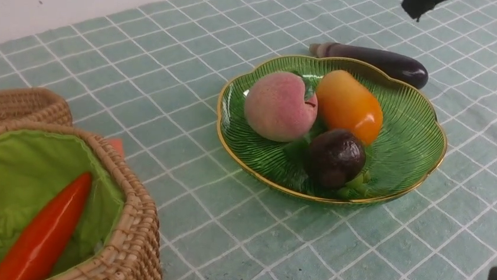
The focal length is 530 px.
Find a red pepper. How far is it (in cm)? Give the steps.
Pixel: (22, 270)
Edges: (18, 237), (54, 265)
Size in the image = sqrt((54 - 18)^2 + (265 - 237)^2) = 46 px
Actual size ≈ 3.0 cm
Distance = focal length * actual size / size in the image = 530 * 3.0 / 46 = 34.6 cm
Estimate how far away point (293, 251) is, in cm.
46.5
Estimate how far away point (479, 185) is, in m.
0.565
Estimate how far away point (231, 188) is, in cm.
51.0
